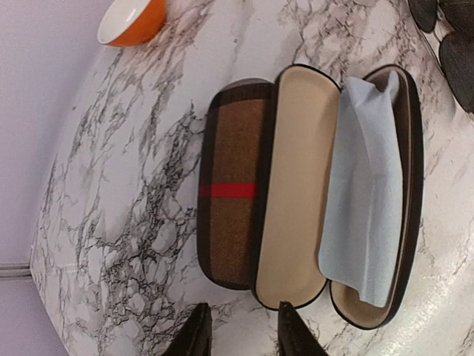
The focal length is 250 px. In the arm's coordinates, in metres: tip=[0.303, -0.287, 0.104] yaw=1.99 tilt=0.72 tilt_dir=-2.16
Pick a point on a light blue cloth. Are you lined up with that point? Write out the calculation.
Light blue cloth: pixel (363, 219)
Spot straight below the gripper: (284, 283)
Error right in the image: about 0.048 m
Error up in the image: about 0.038 m
Image right, in the arm's axes = (cos(yaw), sin(yaw)) = (cos(1.99), sin(1.99)) = (-0.407, 0.913)
Image up, in the arm's axes = (-sin(yaw), cos(yaw)) = (-0.913, -0.407)
Move = error right * image right + error up * image up = 0.048 * (-0.407, 0.913) + 0.038 * (-0.913, -0.407) = (-0.054, 0.028) m
New position = tip + move = (0.303, -0.287) + (-0.054, 0.028) = (0.249, -0.259) m
Distance to move = sqrt((-0.054)^2 + 0.028^2) = 0.061 m
Lined up (within 0.02 m)? 0.061 >= 0.02, so no
